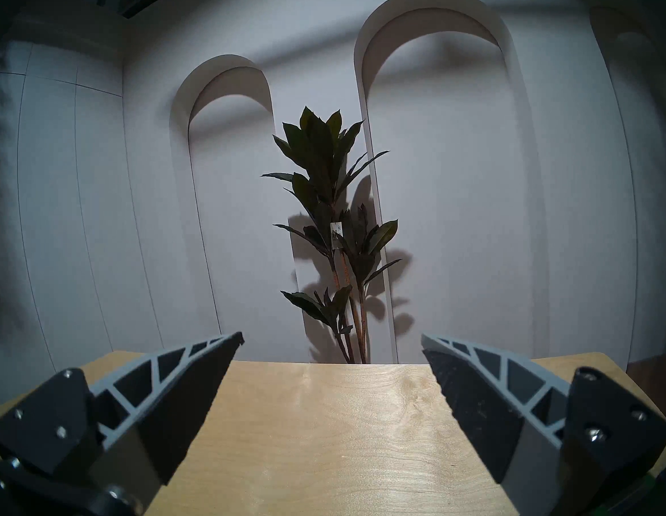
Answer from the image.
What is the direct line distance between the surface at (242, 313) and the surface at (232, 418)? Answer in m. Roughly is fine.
Roughly 1.7 meters in a straight line.
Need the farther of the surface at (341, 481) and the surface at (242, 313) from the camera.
The surface at (242, 313), it's more distant.
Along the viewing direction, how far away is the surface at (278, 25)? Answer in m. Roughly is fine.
About 1.4 meters.
